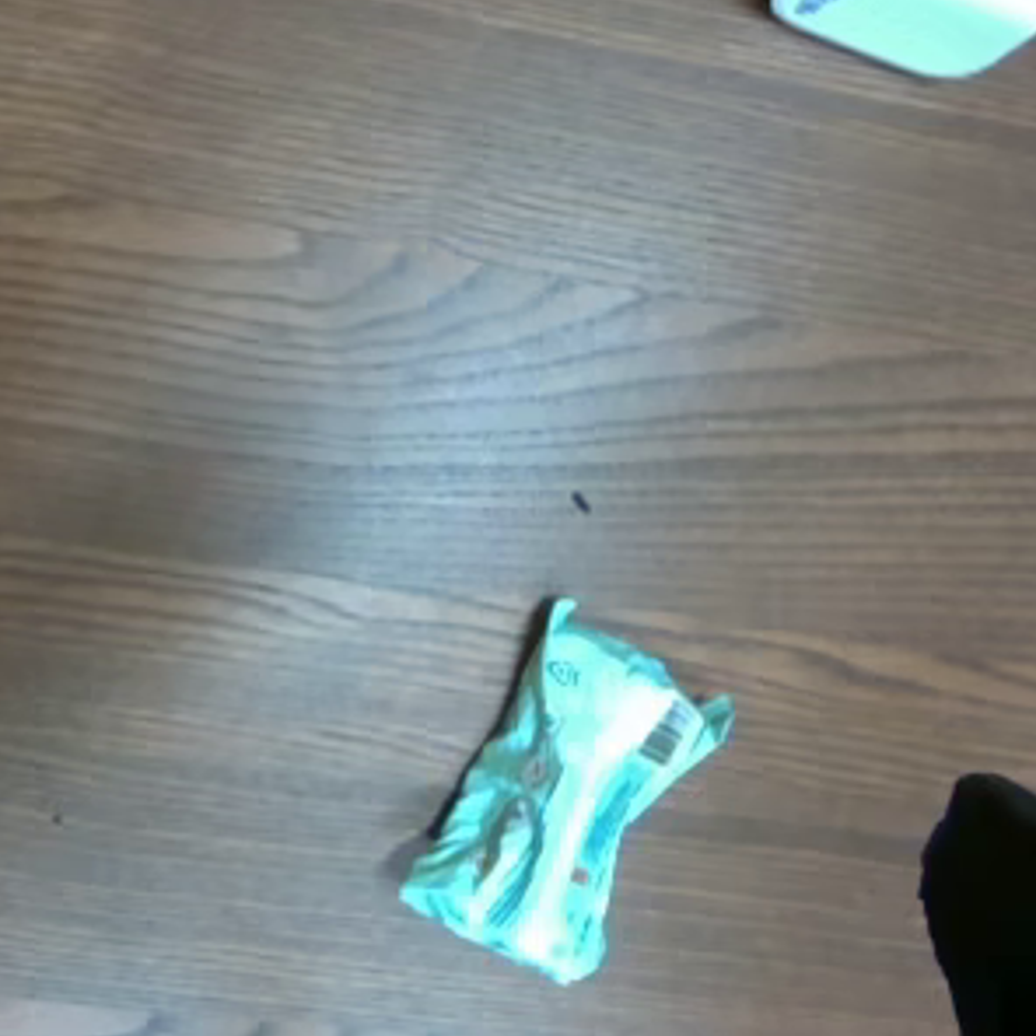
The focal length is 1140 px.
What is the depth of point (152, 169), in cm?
40.5
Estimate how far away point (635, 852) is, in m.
0.426
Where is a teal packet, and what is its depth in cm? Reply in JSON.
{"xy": [607, 733], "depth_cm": 39.6}
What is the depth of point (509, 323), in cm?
42.1
